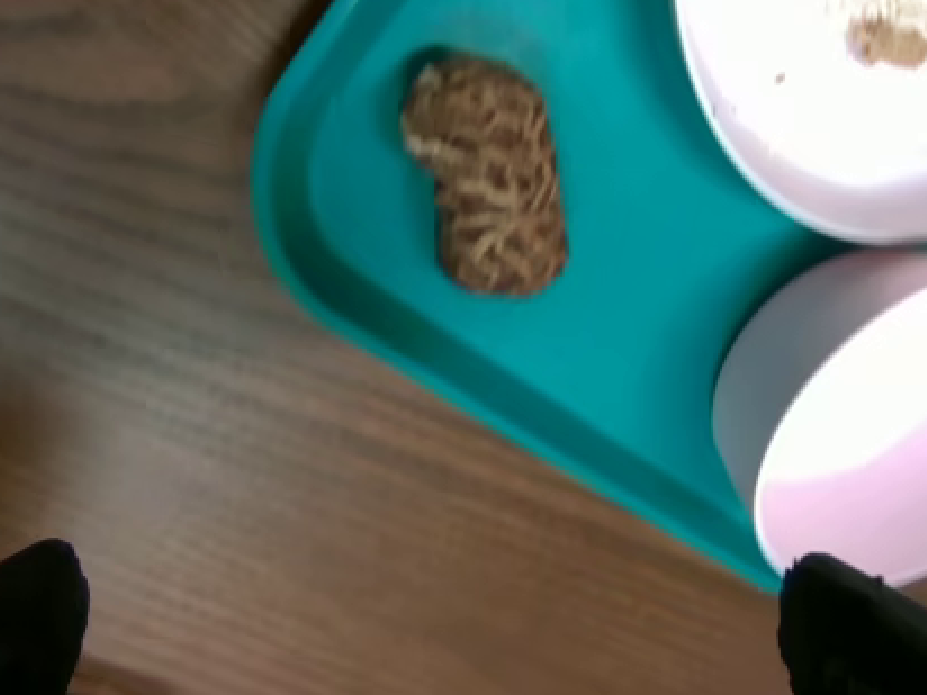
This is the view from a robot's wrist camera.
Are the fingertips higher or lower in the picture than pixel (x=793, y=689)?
higher
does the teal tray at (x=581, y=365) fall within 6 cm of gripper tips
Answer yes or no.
no
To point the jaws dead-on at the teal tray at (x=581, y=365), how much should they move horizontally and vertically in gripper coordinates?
4.8 cm right, then 4.6 cm down
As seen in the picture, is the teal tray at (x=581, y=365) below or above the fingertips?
above
